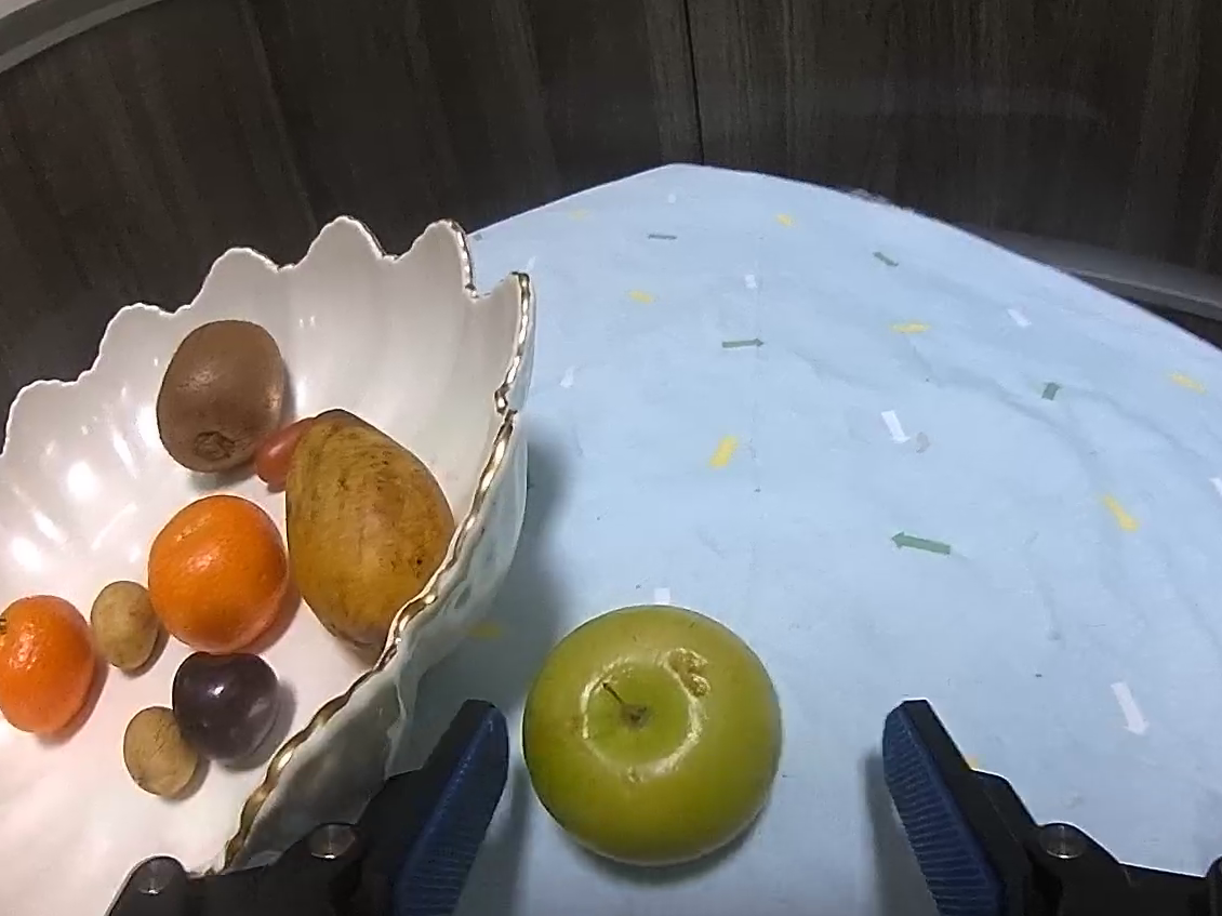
Operator: Pulled directly away from the camera, would the green apple lead the way ahead of the kiwi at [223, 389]?
A. yes
B. no
Robot: B
Operator: To carry the green apple over to the kiwi, should the arm head toward the left side of the frame?
A. yes
B. no
Robot: A
Operator: On a slide of this picture viewed from its reverse side, which way from the green apple is the brownish pear, right or left?
A. right
B. left
Robot: A
Operator: A scan reads the image's pixels row by row starting from the top. Which does it reach first, the green apple or the kiwi?
A. the green apple
B. the kiwi
Robot: B
Operator: If this photo were rotated 180 degrees, which would then sit nearer the top edge, the kiwi or the green apple?
A. the kiwi
B. the green apple
Robot: B
